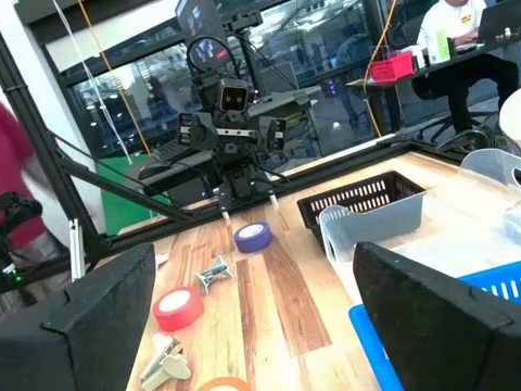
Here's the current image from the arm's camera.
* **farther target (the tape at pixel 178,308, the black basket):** The black basket
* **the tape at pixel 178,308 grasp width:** 6.3 centimeters
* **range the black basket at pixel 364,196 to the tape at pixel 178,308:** 31.9 centimeters
